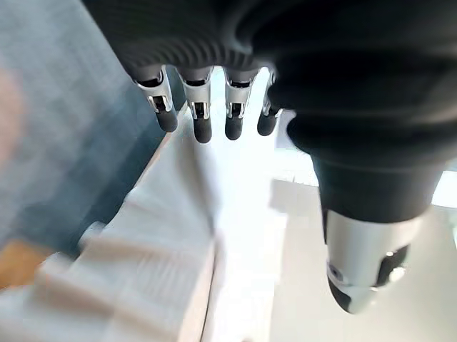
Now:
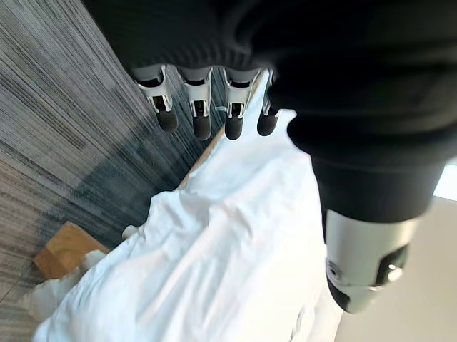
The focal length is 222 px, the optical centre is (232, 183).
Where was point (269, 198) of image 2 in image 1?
[222, 191]
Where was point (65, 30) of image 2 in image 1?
[13, 45]
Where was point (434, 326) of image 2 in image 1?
hidden
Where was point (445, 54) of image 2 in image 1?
on the gripper
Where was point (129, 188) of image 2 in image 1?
[77, 197]
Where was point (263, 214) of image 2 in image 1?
[219, 203]
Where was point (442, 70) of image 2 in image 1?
on the gripper
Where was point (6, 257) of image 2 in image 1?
out of view
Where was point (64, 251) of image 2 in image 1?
[21, 265]
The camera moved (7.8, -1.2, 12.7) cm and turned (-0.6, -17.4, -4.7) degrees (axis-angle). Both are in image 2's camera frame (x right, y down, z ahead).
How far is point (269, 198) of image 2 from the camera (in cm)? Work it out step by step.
In image 1: (222, 191)
Lens distortion: small
Corrected for the turn = (222, 191) rotated by (0.6, 17.4, 4.7) degrees = (290, 191)
Parallax in x = 290 - 269 = 21 px
Pixels from centre = 290 - 232 = 58 px
Depth = (focal length * move right - pixels from centre * move ahead) / parallax = (222 * 7.8 - 58 * 12.7) / 21 = (1731.6 - 736.6) / 21 = 995 / 21 = 47.4 cm
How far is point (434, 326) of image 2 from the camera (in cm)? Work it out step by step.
In image 1: hidden, so can't triangulate
Estimated depth: about 108.4 cm
